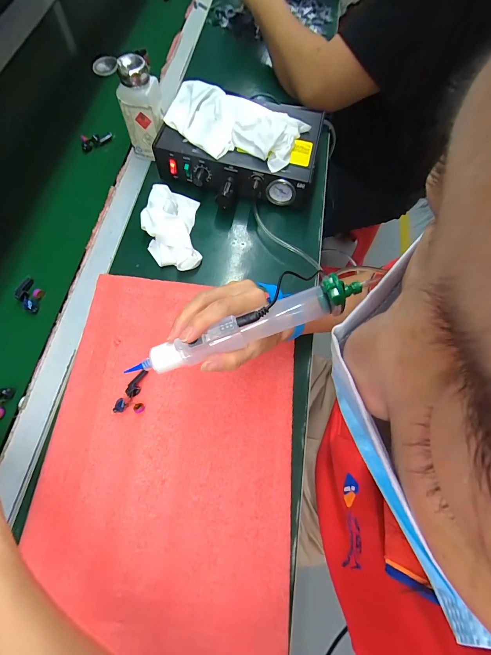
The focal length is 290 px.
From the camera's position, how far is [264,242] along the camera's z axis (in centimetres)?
45.3

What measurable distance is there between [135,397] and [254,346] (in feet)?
0.573

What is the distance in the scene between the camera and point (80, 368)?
0.349 meters

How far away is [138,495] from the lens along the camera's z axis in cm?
31.0

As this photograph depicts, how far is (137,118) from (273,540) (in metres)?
0.566

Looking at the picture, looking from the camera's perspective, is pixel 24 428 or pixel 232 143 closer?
pixel 24 428

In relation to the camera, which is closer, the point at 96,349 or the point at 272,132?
the point at 96,349

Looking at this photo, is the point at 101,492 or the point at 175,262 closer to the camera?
the point at 101,492

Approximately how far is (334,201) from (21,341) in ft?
2.906

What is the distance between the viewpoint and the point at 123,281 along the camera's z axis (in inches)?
15.38

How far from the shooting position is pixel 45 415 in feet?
1.107

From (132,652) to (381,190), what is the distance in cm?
95.4

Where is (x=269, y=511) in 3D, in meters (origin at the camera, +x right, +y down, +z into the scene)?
(0.026, 0.197, 0.312)

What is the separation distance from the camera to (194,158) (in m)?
0.421

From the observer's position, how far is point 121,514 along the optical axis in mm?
303

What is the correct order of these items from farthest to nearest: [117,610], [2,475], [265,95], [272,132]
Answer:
[265,95] → [272,132] → [2,475] → [117,610]

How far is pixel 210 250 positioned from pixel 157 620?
1.391 ft

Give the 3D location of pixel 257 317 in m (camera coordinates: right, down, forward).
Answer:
(0.009, -0.008, 0.227)

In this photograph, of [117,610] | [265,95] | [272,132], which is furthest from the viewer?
[265,95]

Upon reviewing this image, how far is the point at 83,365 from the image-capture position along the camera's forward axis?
350mm

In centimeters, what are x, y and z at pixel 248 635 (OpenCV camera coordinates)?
(0.2, 29.3, 27.8)

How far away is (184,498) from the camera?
311 mm

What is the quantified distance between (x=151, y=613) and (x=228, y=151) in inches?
21.72
